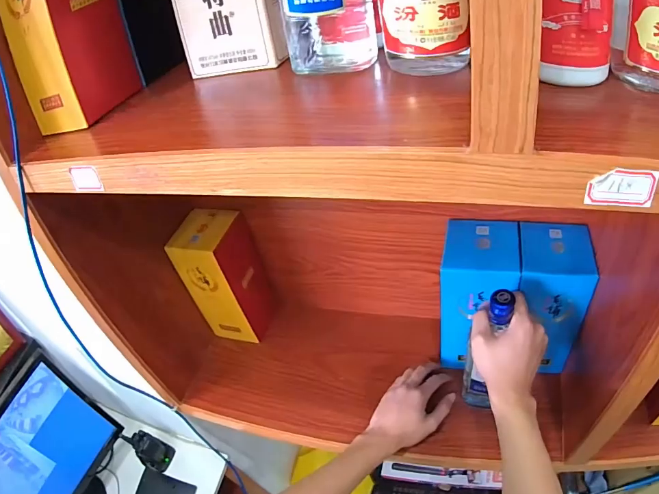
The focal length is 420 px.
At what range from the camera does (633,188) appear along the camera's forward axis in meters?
0.184

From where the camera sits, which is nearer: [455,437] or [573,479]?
[455,437]

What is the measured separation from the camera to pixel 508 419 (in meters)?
0.401

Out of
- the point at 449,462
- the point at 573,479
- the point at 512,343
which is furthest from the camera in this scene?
the point at 573,479

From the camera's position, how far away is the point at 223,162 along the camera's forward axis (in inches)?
10.33

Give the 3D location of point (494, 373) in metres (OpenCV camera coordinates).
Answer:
(0.180, 0.144, 0.432)

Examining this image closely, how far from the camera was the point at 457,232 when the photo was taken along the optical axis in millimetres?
532

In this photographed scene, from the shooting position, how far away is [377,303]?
2.470 feet

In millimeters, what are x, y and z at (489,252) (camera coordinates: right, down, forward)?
(197, 9, 500)

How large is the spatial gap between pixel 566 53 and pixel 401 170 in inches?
5.79

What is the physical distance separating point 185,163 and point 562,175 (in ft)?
0.772

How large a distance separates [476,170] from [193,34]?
12.25 inches

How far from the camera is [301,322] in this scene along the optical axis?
78.5 centimetres

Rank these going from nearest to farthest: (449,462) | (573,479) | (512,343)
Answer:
(512,343) < (449,462) < (573,479)

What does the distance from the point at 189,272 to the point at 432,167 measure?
0.531 metres

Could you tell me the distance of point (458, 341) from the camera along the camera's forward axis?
581 mm

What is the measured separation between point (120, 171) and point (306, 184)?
157 mm

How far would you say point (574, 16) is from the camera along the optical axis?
0.212m

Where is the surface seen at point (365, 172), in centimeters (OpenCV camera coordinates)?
(2.0, -4.1, 23.4)

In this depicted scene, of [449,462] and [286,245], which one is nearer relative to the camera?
[449,462]

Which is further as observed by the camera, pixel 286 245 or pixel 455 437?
pixel 286 245

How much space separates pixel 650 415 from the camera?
477 mm

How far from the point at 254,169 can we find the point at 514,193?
154 mm
